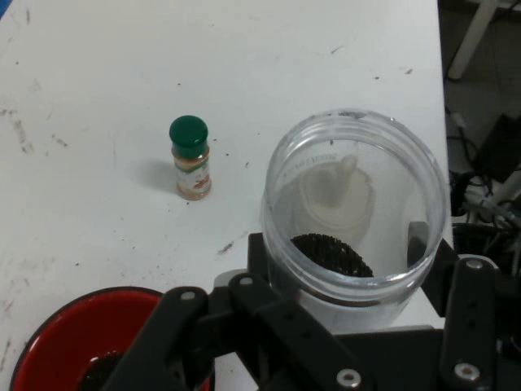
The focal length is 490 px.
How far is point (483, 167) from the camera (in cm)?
123.4
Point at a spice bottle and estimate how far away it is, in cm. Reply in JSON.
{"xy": [189, 130], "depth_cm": 46.0}
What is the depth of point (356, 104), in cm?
62.7
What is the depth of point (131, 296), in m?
0.419
